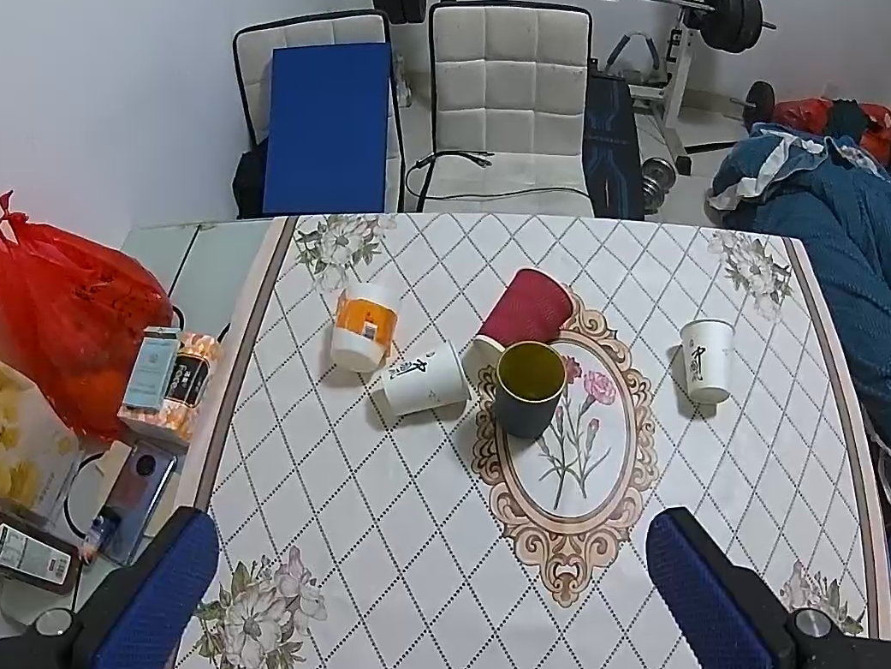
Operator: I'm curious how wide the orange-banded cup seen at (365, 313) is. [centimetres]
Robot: approximately 7.1 cm
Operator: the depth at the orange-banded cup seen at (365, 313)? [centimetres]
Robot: approximately 61.3 cm
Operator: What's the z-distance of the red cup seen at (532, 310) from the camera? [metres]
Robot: approximately 0.603 m
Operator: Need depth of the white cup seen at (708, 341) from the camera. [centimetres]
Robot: approximately 57.5 cm
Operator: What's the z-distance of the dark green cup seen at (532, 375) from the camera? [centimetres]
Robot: approximately 54.6 cm
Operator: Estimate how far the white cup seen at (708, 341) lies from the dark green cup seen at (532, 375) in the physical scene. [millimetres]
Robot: approximately 235 mm
